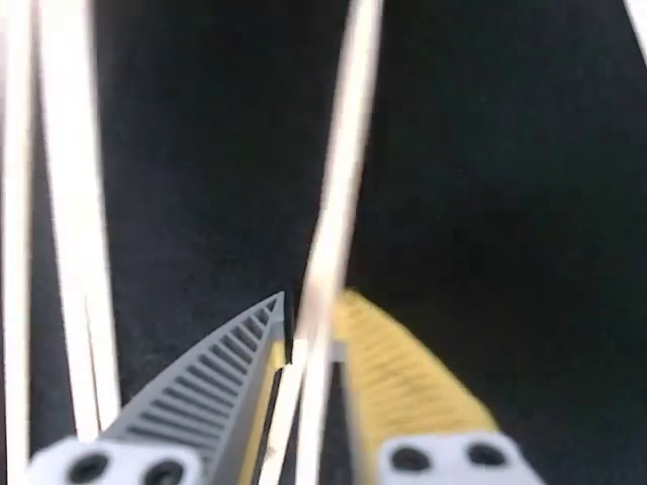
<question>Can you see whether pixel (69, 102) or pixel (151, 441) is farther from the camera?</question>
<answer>Pixel (69, 102)</answer>
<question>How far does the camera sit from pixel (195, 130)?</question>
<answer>4.7 in</answer>
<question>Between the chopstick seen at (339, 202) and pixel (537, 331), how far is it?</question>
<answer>2.5 in</answer>
